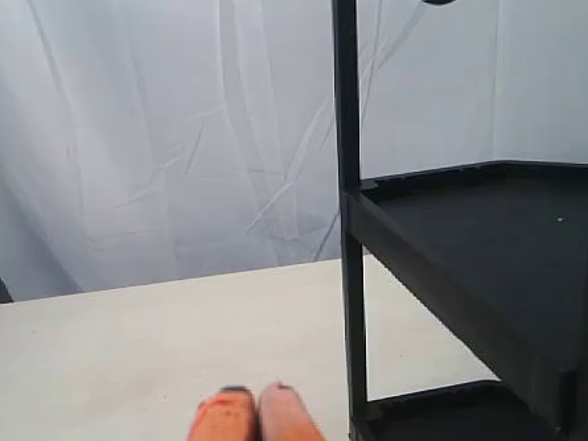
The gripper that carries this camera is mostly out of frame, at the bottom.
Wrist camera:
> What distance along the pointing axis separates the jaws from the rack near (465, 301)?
Approx. 0.112 meters
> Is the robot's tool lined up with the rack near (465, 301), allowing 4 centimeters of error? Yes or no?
No
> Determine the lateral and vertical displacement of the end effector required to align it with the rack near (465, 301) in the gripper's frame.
0.075 meters to the right and 0.025 meters down
